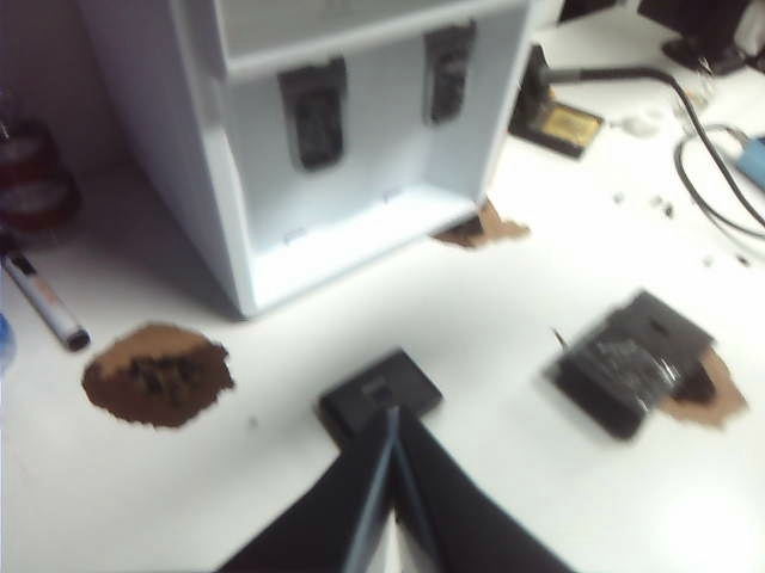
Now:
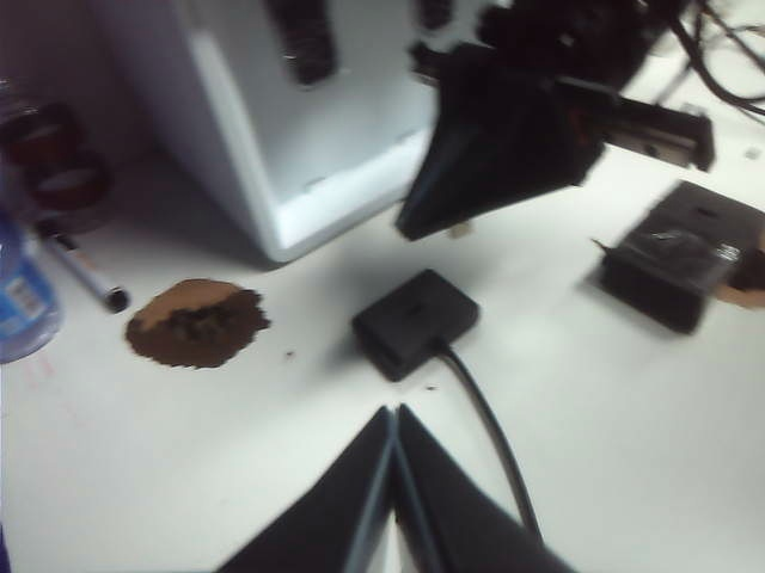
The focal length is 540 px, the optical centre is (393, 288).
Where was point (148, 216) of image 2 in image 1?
[114, 243]
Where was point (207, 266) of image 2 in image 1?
[174, 311]
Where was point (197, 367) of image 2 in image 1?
[156, 425]
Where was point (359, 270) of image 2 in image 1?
[329, 335]
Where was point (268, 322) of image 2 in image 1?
[233, 383]
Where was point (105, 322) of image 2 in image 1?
[61, 363]
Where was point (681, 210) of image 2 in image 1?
[636, 321]
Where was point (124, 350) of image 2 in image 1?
[80, 397]
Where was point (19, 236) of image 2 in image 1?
out of view
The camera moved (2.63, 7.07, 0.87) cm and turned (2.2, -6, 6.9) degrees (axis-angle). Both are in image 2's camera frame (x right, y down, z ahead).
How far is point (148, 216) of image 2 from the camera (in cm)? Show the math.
In image 1: (114, 243)
Lens distortion: small
Corrected for the turn = (114, 243) rotated by (-2.2, 6, -6.9) degrees = (180, 294)
Disparity in y = 294 - 216 = 78 px
Pixels from centre = 294 - 288 = 6 px
Depth = (focal length * move down - pixels from centre * move ahead) / disparity = (540 * 7.07 - 6 * 0.87) / 78 = (3817.8 - 5.22) / 78 = 3812.58 / 78 = 48.9 cm
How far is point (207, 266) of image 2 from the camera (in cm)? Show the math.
In image 1: (174, 311)
Lens distortion: small
Corrected for the turn = (174, 311) rotated by (-2.2, 6, -6.9) degrees = (242, 353)
Disparity in y = 353 - 266 = 87 px
Pixels from centre = 353 - 288 = 65 px
Depth = (focal length * move down - pixels from centre * move ahead) / disparity = (540 * 7.07 - 65 * 0.87) / 87 = (3817.8 - 56.55) / 87 = 3761.25 / 87 = 43.2 cm
